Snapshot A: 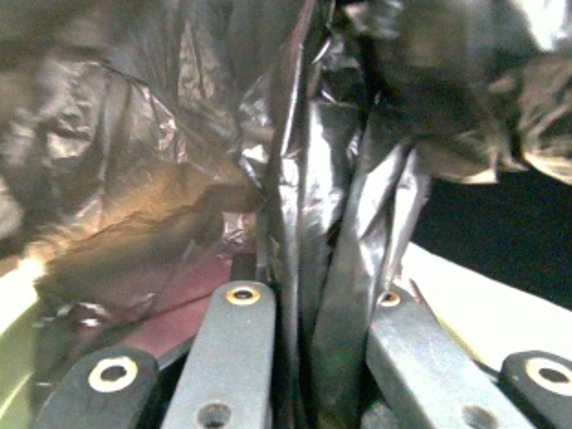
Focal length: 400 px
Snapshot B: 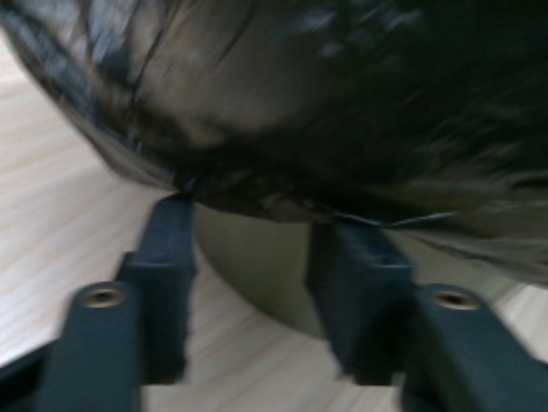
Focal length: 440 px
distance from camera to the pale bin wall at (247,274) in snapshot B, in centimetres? 18.2 cm
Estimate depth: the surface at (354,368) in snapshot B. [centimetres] 8.4 cm
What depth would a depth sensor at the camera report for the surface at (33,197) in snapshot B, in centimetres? 20.4 cm
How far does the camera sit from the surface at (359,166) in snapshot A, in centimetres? 7.5 cm
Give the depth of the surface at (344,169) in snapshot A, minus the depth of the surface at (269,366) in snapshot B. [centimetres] -9.5 cm
